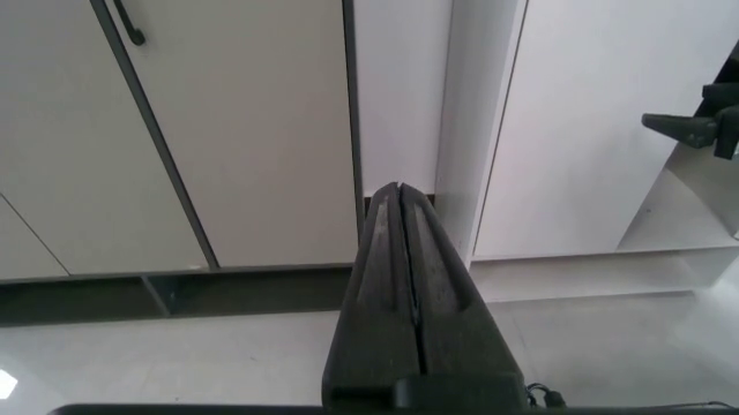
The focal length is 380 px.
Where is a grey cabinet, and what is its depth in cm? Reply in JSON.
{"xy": [255, 127], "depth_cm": 38.0}
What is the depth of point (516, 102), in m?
0.366
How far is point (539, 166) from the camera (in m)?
0.412
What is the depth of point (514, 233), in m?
0.482
